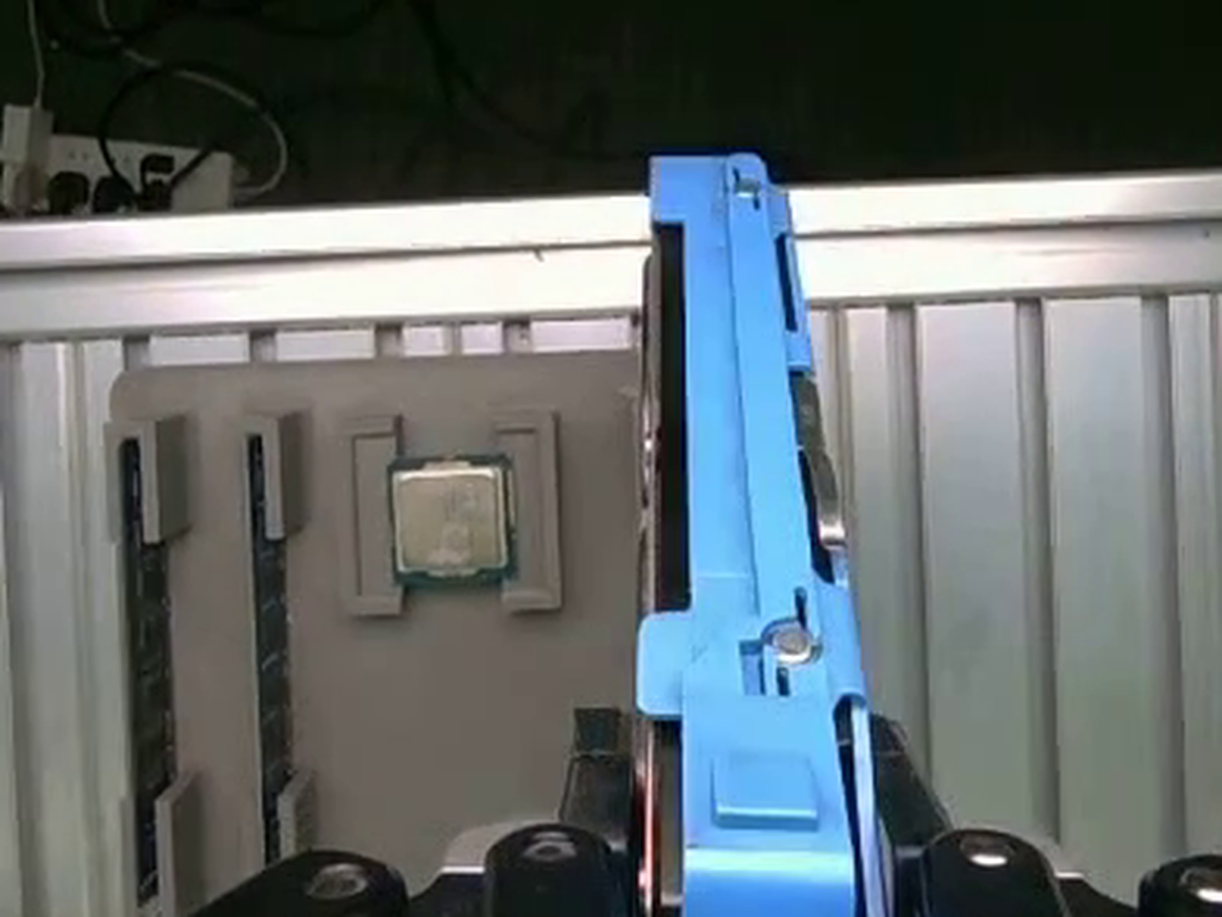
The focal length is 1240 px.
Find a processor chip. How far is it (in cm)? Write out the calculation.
Pixel: (450, 503)
Edge pixels: (450, 460), (450, 581)
Apparent size = 581 − 460 = 121 px
Actual size ≈ 3.6 cm
Distance = focal length × actual size / apparent size = 1240 × 3.6 / 121 = 36.9 cm
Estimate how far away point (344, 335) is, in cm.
38.6
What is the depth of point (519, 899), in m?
0.100
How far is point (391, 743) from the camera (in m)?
0.380
